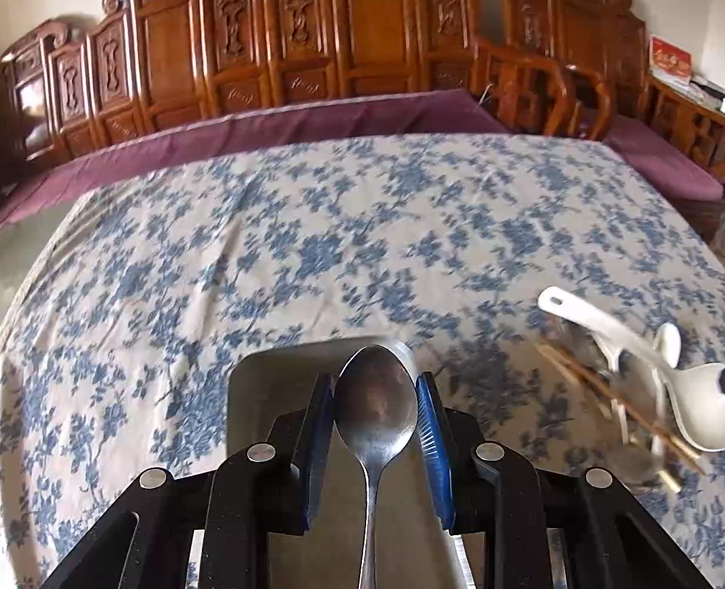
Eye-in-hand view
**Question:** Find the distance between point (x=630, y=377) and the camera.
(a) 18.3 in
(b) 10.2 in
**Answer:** b

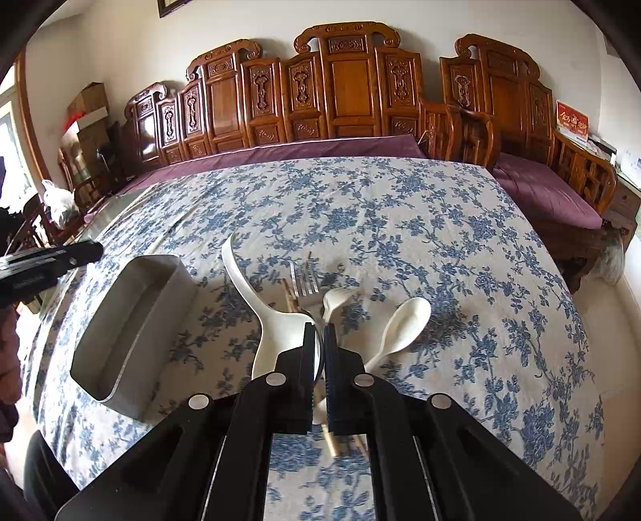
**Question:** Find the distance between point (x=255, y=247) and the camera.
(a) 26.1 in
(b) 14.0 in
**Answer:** b

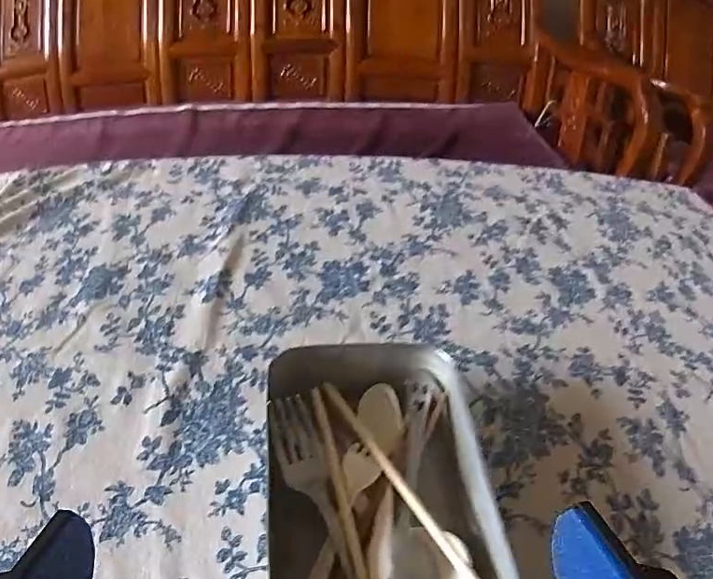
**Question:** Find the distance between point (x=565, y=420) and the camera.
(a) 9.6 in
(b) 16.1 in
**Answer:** b

